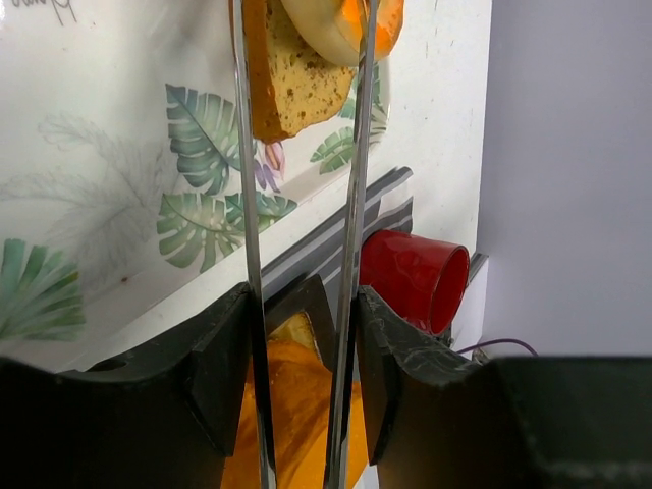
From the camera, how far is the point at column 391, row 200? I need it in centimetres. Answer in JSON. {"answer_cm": 39.2}
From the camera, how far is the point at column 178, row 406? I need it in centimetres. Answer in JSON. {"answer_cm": 7.6}
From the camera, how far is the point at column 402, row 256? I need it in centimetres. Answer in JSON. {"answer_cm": 36.5}
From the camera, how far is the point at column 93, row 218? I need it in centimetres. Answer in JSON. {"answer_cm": 18.4}
